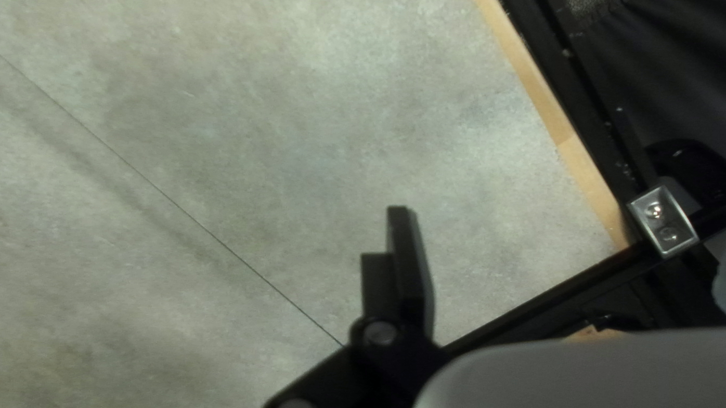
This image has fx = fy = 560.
Figure out the length of the metal bracket @ (661, 219).
A. 0.7 inches
B. 1.3 inches
C. 0.3 inches

B. 1.3 inches

